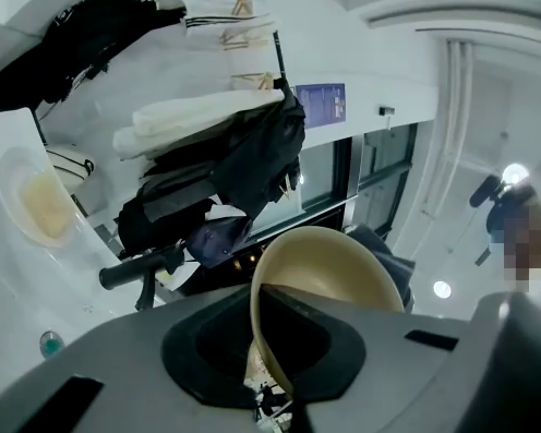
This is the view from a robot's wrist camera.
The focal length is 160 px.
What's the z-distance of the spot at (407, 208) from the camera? about 119.8 inches
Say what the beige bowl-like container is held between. The dark gripper jaws.
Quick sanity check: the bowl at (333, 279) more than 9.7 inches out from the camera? no
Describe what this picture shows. A sideways wide-angle view of a room shows a gripper with dark jaws holding a beige bowl-like container, with a white surface, hanging dark and white clothes, and windows beyond it.
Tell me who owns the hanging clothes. Can't tell from the photo.
